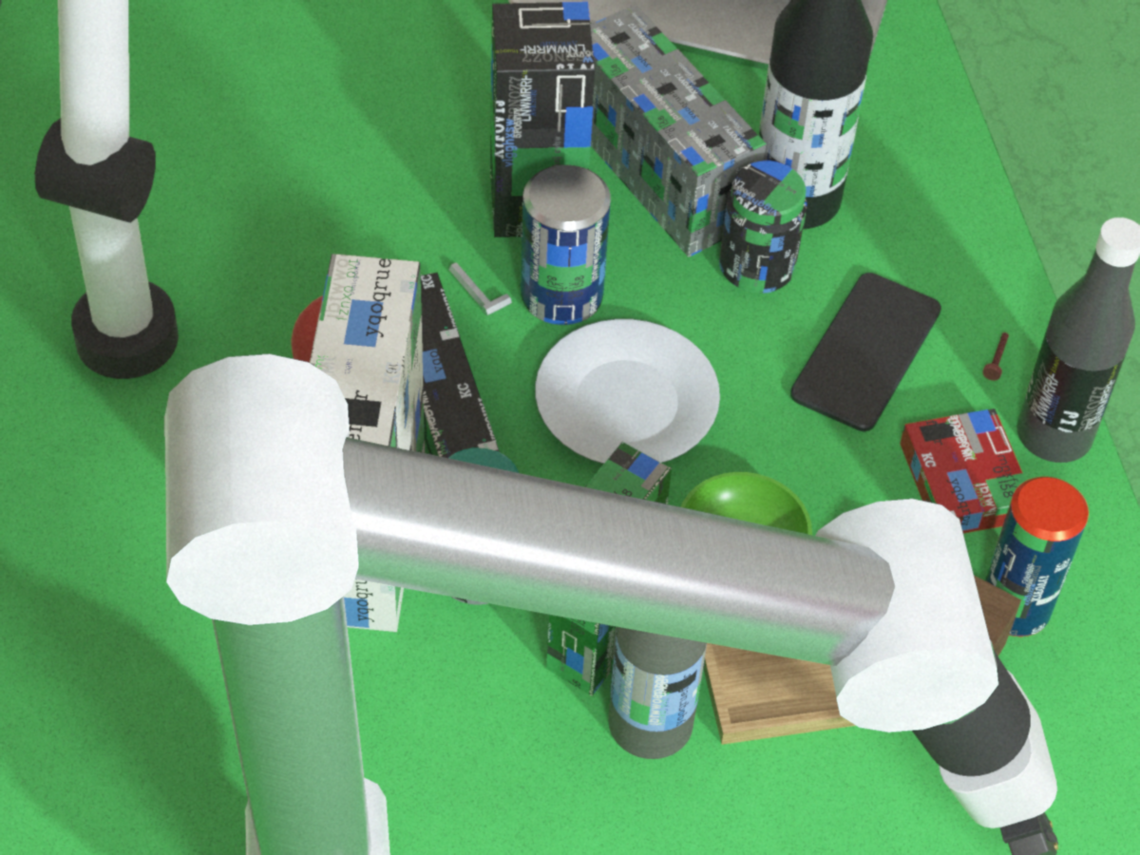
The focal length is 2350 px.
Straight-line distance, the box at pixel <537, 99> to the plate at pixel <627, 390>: 0.23m.
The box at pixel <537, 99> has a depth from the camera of 1.78m.
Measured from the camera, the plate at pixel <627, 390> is 1.82m away.
